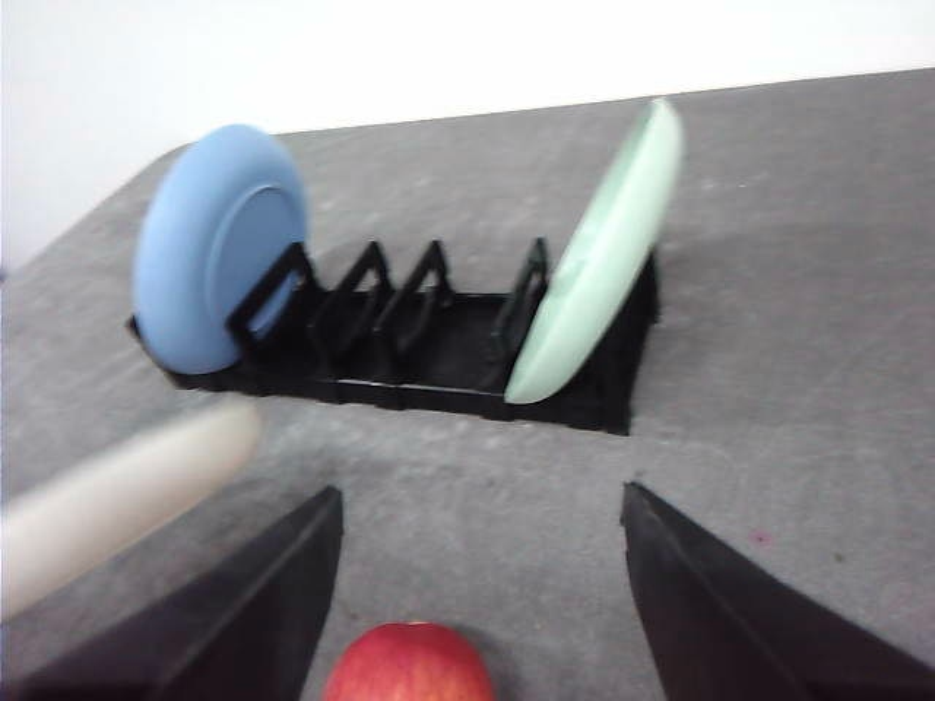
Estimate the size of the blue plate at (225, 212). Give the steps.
True size ≈ 18.6 cm
Opposite edges: (152, 355), (273, 139)
Size in pixels = √((273 - 152)² + (355 - 139)²) = 248 px
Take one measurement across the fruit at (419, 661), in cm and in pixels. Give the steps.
True size ≈ 6.4 cm
Opposite edges: (339, 661), (481, 661)
Size in pixels = 481 - 339 = 142 px
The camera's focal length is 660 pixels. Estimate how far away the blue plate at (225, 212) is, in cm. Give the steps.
Distance from the camera = focal length × true size / size in pixels = 660 × 18.6 / 248 = 49.5 cm
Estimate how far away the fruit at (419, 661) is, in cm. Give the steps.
Distance from the camera = focal length × true size / size in pixels = 660 × 6.4 / 142 = 29.7 cm
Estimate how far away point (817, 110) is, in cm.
62.4
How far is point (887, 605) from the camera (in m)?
0.309
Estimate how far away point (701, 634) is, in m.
0.088
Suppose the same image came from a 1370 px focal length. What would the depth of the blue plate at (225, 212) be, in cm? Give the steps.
Distance from the camera = focal length × true size / size in pixels = 1370 × 18.6 / 248 = 102.8 cm
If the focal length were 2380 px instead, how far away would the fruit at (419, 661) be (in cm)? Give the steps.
Distance from the camera = focal length × true size / size in pixels = 2380 × 6.4 / 142 = 107.3 cm
